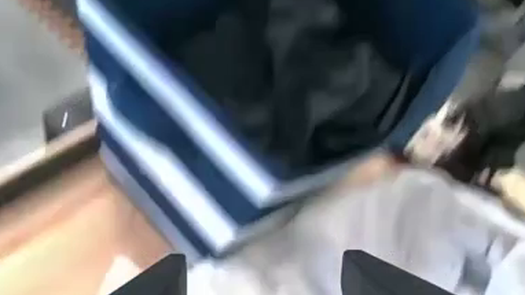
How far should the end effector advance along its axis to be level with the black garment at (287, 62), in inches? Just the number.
16
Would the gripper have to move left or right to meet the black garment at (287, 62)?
right
